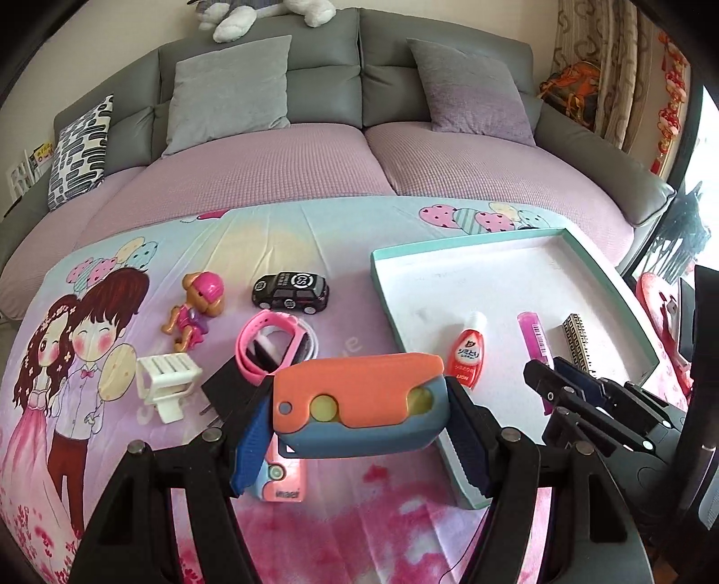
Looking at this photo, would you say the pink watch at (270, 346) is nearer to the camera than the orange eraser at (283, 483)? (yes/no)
No.

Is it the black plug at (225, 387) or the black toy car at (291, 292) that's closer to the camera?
The black plug.

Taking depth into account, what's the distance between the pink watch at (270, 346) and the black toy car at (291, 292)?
About 58mm.

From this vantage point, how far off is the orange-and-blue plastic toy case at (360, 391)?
About 101mm.

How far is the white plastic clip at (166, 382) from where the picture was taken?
About 157mm.

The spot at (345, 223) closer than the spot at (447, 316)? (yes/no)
No.

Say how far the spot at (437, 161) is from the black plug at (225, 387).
About 537mm.

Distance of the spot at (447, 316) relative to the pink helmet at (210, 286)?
About 220mm.

